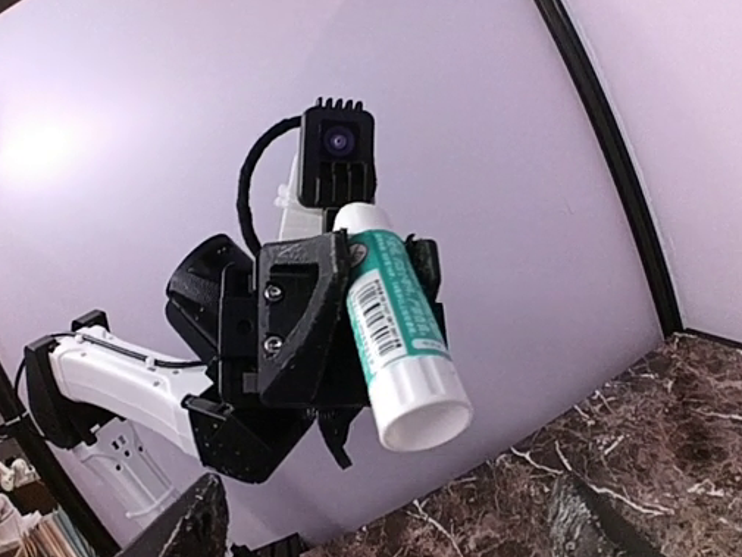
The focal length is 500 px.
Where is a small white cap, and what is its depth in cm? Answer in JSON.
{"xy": [420, 406], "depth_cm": 10.3}
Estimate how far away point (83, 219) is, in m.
0.60
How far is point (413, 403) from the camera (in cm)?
10.4
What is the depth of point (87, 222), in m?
0.60
